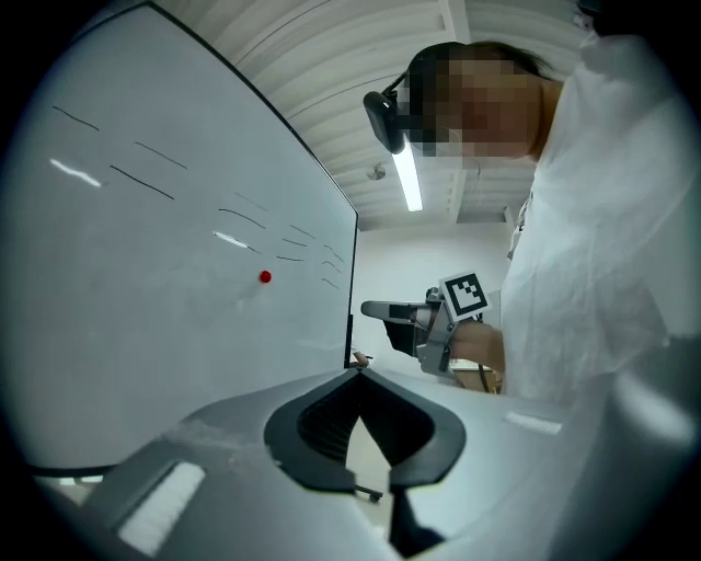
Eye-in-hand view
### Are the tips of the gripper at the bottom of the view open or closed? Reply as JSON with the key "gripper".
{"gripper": "closed"}

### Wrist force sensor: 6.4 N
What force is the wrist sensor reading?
It reads 6.4 N.

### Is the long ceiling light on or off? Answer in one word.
On

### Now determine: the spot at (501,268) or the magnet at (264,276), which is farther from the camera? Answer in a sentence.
The spot at (501,268) is the more distant one.

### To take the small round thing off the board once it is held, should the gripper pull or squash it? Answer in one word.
Pull

